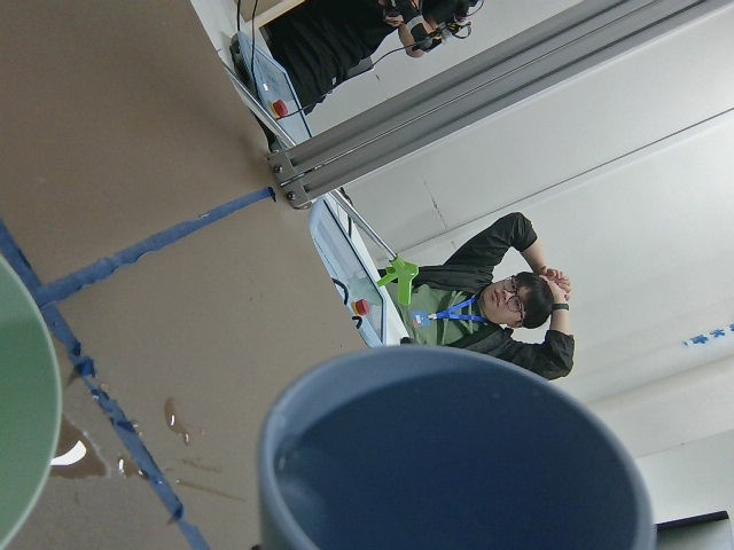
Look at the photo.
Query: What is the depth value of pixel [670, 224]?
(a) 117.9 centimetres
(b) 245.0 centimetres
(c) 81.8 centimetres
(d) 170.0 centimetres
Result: b
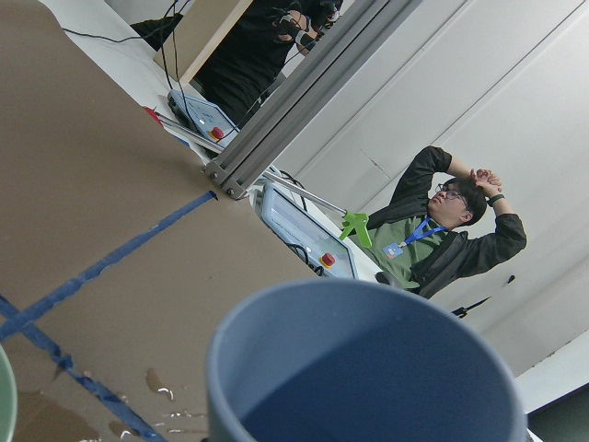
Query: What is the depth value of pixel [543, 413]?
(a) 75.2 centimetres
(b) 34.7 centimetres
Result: a
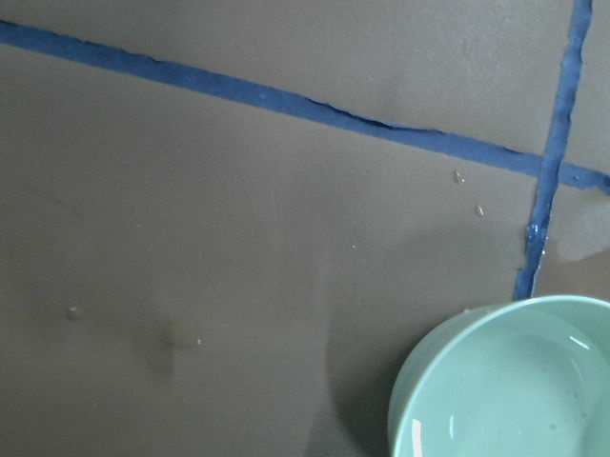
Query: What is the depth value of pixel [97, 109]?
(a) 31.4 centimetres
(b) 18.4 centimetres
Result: b
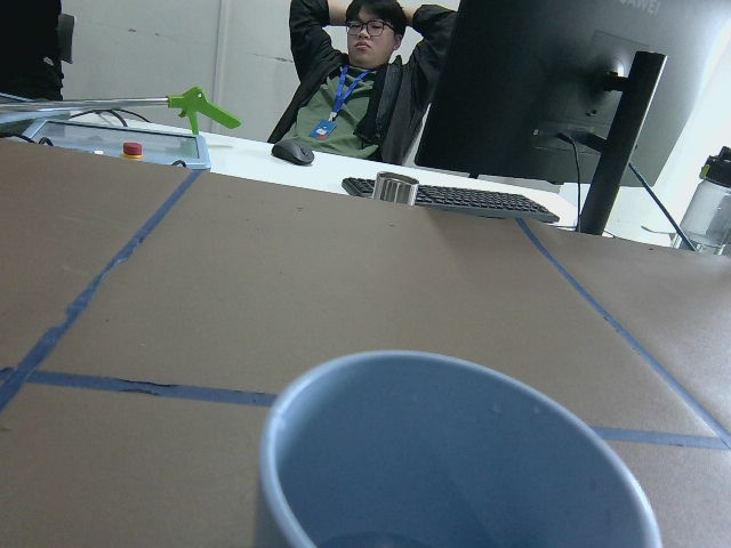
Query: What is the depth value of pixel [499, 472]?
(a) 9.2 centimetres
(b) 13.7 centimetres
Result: b
